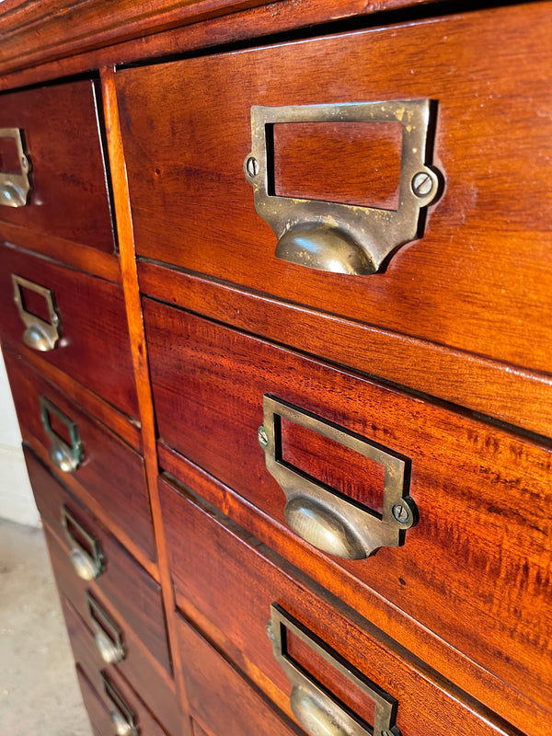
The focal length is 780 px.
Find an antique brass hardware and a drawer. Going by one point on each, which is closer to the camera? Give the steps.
Antique brass hardware: at (341, 221), depth ≈ 28.6 cm
Drawer: at (98, 564), depth ≈ 55.5 cm
Depths: 28.6 < 55.5
Closer: antique brass hardware
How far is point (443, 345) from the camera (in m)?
0.279
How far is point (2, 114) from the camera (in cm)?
45.9
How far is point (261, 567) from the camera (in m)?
0.381
